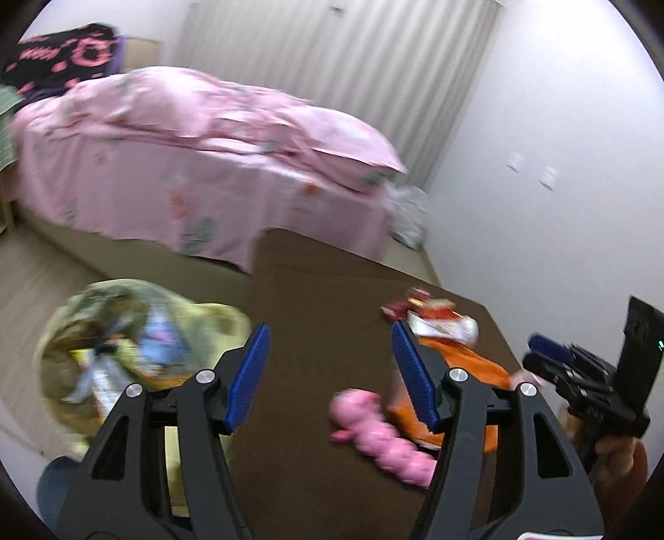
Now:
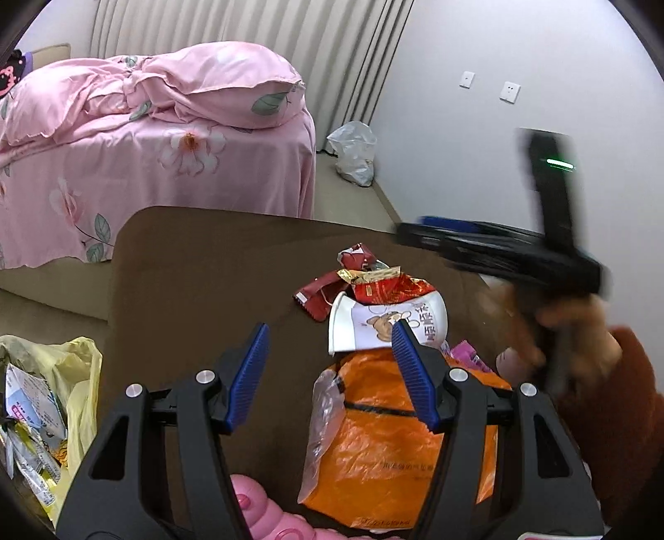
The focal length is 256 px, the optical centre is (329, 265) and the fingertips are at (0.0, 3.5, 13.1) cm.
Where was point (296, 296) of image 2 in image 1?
[383, 310]
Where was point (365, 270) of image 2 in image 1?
[427, 301]
